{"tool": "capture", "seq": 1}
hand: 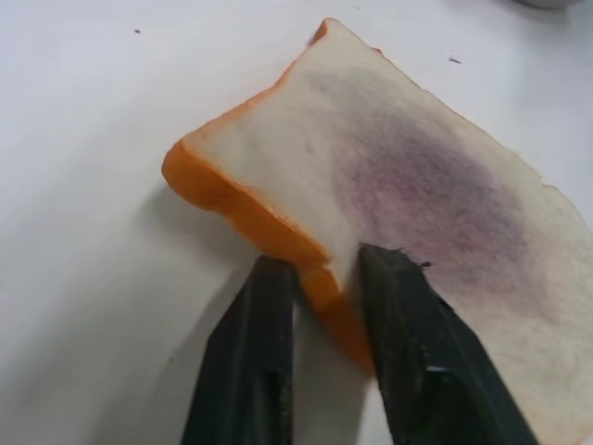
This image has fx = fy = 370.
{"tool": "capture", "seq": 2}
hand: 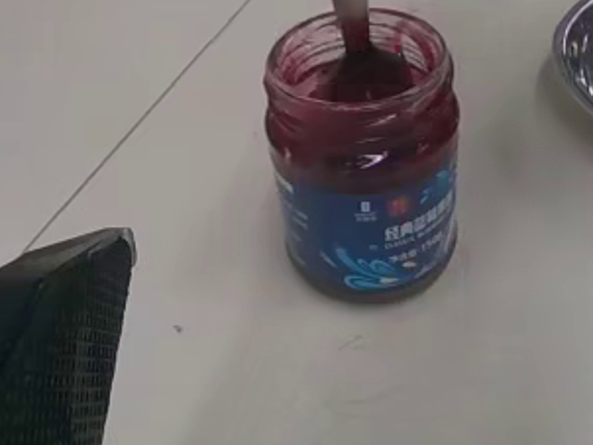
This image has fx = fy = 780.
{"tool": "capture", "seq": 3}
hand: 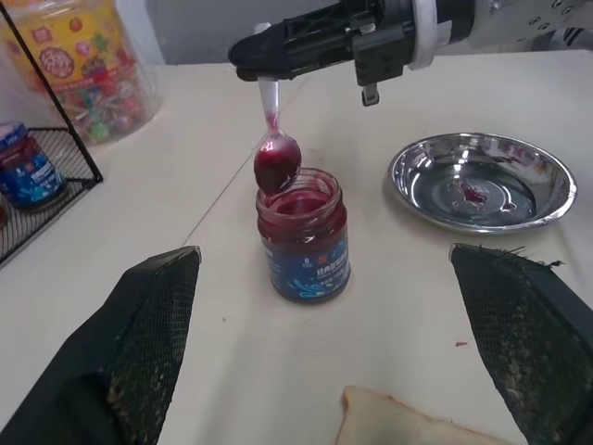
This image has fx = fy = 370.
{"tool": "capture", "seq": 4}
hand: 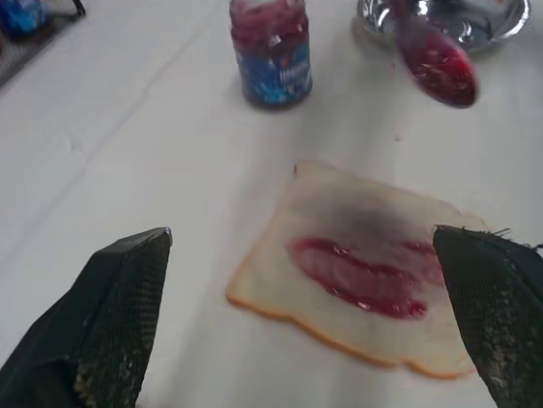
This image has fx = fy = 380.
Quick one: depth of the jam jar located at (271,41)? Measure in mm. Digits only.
261
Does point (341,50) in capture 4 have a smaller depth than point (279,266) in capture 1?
No.
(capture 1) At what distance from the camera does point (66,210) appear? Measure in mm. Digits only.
94
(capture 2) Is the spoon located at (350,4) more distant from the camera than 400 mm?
No.
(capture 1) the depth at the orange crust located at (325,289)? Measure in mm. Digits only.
89
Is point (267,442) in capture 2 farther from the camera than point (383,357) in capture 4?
Yes.
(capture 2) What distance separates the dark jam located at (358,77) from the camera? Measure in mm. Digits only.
217
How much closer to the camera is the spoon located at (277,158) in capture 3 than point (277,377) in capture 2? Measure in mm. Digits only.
33
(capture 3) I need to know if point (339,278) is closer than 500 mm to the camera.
Yes.
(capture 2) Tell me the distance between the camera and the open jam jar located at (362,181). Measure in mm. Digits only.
209
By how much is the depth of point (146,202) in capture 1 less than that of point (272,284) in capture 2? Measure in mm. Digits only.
165
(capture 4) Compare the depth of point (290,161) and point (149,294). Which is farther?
point (290,161)
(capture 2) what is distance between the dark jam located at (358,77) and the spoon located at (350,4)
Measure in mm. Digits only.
23
